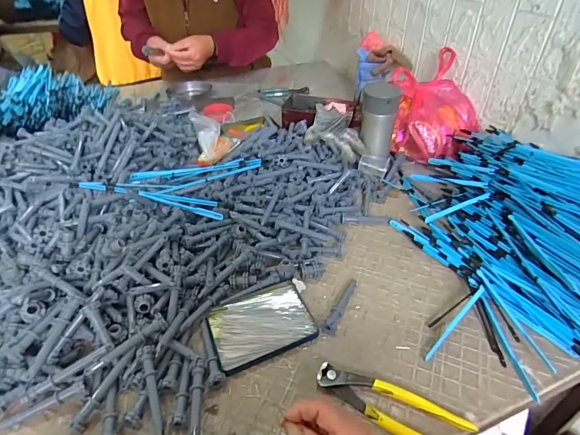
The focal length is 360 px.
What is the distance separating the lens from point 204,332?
18.59 inches

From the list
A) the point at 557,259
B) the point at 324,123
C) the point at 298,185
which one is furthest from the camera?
the point at 324,123

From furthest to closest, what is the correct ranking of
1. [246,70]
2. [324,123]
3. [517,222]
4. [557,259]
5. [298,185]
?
[246,70]
[324,123]
[298,185]
[517,222]
[557,259]

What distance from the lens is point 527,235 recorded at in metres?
0.51

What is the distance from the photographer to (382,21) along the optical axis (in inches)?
37.98

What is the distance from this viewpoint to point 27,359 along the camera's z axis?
1.404 ft

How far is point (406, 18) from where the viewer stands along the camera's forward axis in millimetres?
866

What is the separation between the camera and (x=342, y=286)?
53.1 cm

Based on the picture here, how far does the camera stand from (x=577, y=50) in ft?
1.74

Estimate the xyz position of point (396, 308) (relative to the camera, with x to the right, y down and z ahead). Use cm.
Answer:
(14.8, 12.5, 50.0)

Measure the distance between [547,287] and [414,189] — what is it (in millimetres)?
295

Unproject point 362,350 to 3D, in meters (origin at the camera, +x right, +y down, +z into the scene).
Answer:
(0.091, 0.166, 0.454)

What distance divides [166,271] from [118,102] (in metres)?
0.73

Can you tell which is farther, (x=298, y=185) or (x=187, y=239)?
(x=298, y=185)

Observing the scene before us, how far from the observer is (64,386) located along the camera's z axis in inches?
16.21

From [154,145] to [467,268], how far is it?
0.64m

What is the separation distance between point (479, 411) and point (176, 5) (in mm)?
1131

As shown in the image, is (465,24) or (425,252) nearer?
(425,252)

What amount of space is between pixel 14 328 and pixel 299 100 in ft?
2.40

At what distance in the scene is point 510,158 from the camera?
598 mm

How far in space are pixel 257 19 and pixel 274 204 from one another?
2.254ft

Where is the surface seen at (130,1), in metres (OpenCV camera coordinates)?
(-0.465, -0.628, 1.020)

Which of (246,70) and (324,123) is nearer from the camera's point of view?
(324,123)
